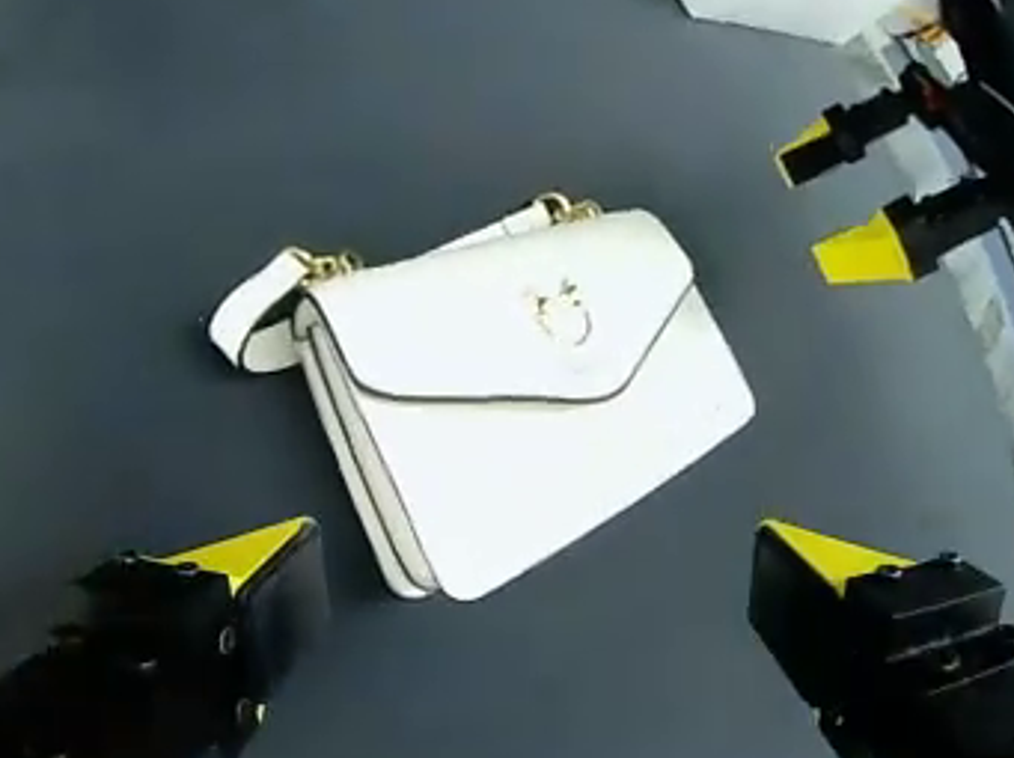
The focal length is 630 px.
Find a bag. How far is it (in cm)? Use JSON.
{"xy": [524, 379], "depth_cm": 25.6}
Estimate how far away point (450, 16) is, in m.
0.401
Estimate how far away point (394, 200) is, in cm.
32.8
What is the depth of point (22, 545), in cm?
18.0
